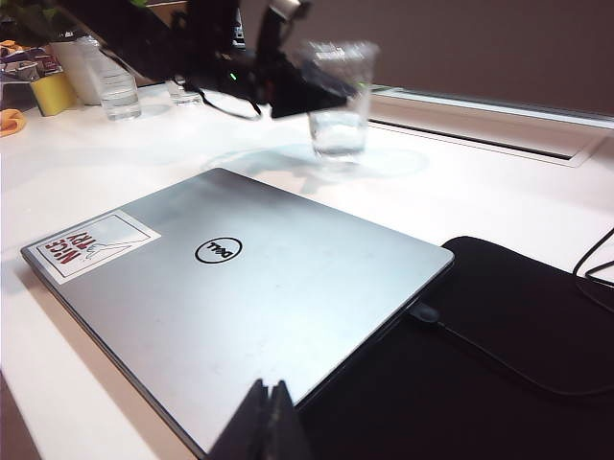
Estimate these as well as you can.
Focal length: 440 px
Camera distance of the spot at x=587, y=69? ~57.0 cm
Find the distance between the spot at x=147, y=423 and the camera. ~25.7 cm
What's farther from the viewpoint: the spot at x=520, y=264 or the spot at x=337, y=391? The spot at x=520, y=264
